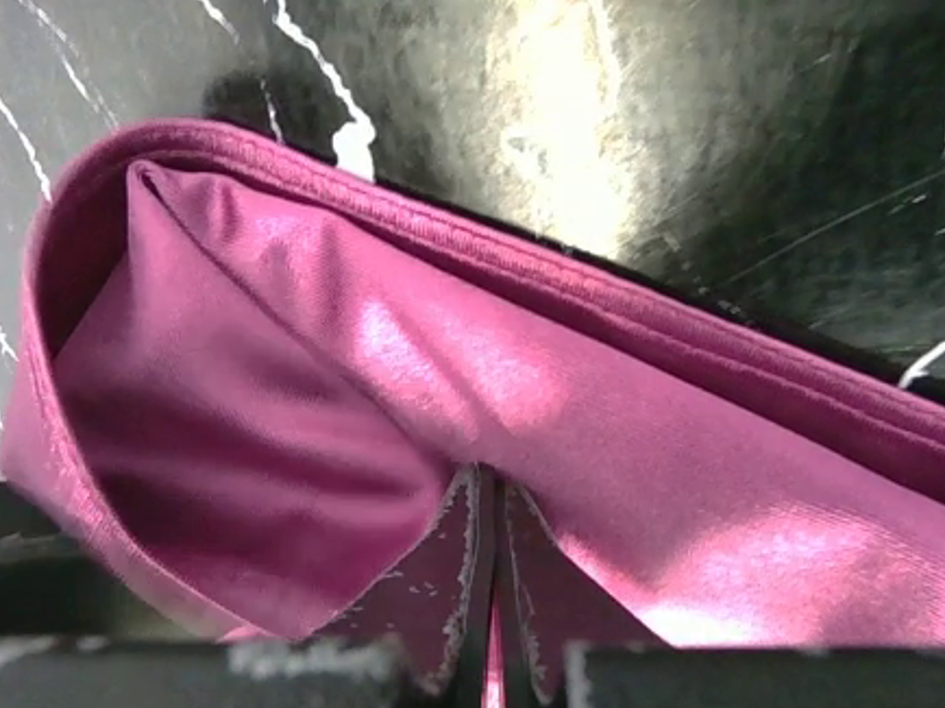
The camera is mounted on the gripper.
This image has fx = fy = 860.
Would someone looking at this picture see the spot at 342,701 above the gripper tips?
no
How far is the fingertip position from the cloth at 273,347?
4 centimeters
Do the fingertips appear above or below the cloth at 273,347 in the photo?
below
